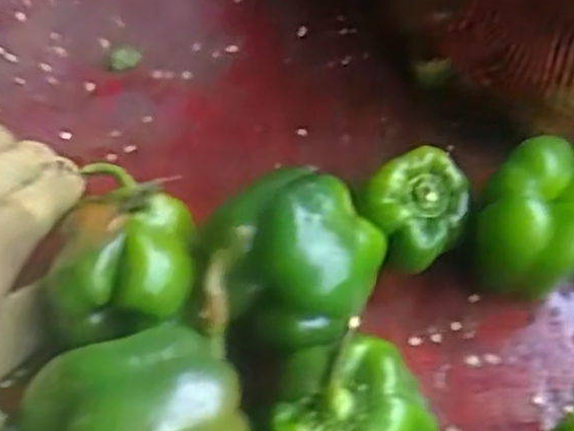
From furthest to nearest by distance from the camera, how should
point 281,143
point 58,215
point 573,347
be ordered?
point 281,143
point 573,347
point 58,215

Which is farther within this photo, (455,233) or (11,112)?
(11,112)

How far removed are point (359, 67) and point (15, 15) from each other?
0.862 ft

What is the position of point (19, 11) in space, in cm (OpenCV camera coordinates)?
(-19.9, -15.2, 61.6)

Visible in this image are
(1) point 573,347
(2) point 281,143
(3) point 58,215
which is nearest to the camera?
(3) point 58,215

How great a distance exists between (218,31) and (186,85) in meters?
0.052

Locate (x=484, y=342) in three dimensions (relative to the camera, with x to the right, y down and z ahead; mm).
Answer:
(114, 73, 452)

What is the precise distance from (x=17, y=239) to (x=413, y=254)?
0.655 feet

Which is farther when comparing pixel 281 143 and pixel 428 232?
pixel 281 143

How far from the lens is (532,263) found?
1.407 feet

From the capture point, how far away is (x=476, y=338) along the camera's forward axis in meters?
0.452

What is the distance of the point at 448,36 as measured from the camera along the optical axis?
1.666 feet

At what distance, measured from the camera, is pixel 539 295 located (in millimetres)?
440

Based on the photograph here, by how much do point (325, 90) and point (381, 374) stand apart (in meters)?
0.249

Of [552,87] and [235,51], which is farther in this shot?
[235,51]

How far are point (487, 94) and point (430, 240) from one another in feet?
0.405

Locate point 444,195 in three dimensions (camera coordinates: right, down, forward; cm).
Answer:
(8.7, -1.1, 43.4)

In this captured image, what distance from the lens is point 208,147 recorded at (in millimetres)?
538

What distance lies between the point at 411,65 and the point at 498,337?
0.638 feet

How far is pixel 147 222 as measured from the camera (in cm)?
40.9

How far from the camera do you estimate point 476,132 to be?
0.501 m

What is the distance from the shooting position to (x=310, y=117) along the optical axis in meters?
0.527

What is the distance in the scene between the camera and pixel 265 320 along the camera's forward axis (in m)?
0.396
